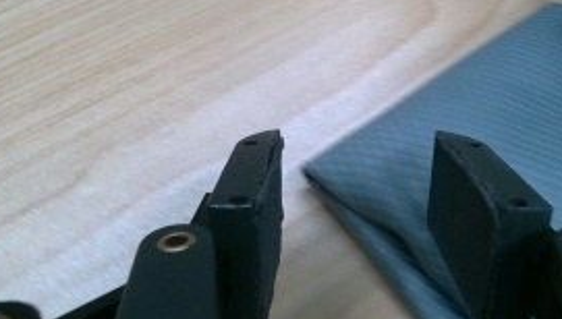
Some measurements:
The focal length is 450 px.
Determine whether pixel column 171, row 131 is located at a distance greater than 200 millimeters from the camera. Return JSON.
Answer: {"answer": false}
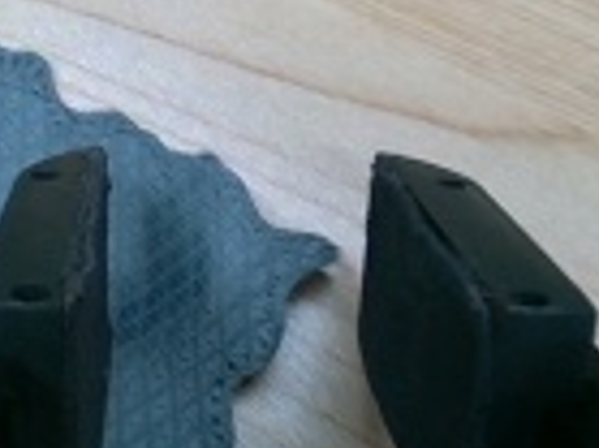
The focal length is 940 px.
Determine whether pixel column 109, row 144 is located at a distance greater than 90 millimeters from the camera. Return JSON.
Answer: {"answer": true}
